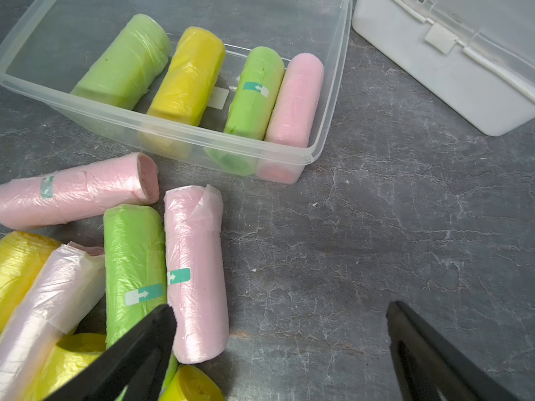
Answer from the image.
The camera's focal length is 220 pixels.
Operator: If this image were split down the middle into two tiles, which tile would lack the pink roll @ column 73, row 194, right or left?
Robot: right
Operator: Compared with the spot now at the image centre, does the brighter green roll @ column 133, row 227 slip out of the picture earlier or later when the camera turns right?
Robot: earlier
